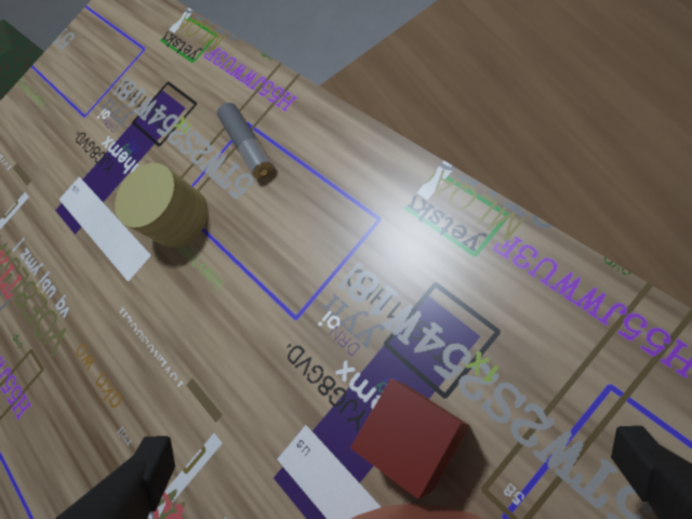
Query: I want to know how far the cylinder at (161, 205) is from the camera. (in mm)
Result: 209 millimeters
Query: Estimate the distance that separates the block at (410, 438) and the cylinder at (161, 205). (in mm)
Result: 139 millimeters
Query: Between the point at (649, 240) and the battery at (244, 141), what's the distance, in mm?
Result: 167 millimeters
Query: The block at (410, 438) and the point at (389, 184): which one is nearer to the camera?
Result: the block at (410, 438)
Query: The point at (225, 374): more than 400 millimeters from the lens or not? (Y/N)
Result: N
